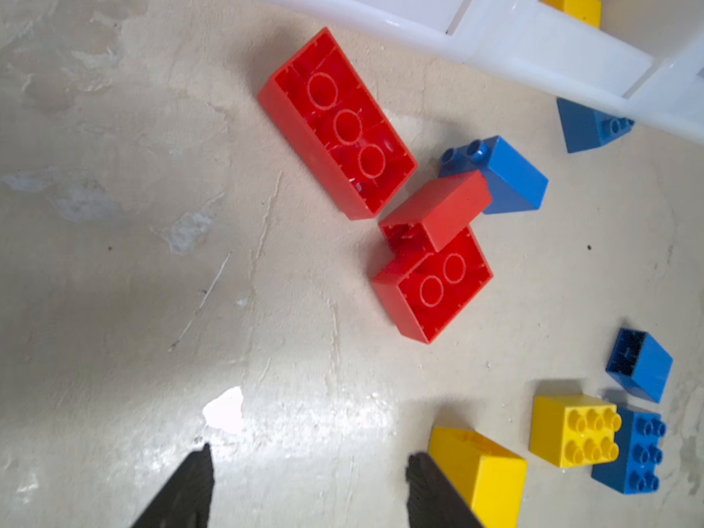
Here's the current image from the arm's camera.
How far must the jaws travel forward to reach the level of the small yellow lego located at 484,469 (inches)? 2.0in
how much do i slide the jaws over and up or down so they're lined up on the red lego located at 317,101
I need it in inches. Right: 0.1in; up: 2.8in
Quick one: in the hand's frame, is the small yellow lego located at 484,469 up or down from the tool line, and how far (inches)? Down: 2.6in
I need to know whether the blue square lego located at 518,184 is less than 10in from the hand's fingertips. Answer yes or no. Yes
